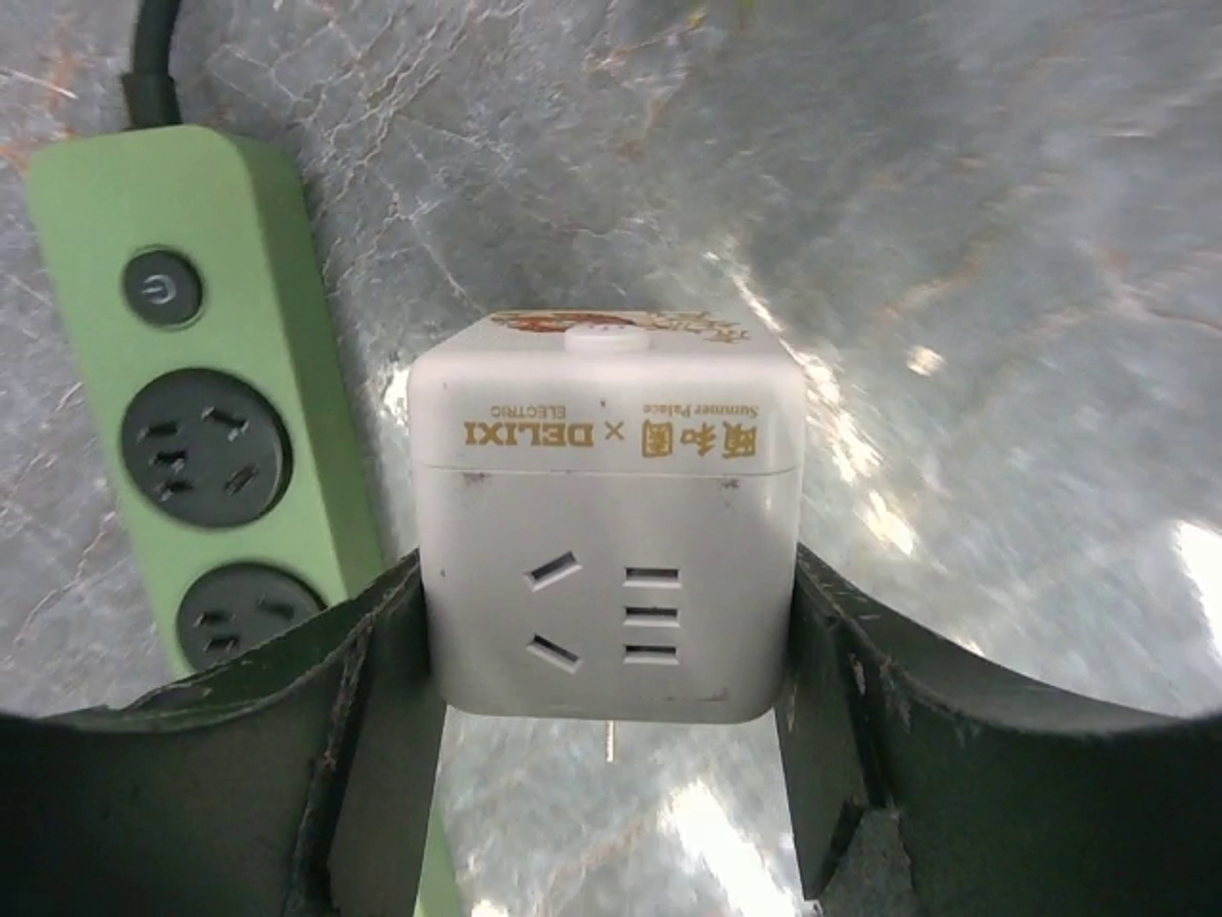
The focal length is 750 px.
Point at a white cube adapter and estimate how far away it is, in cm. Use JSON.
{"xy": [613, 476], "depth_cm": 10.1}
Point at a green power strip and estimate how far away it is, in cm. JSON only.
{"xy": [199, 423], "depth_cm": 16.1}
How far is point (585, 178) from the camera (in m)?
0.182
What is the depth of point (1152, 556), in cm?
21.6
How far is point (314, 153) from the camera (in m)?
0.177
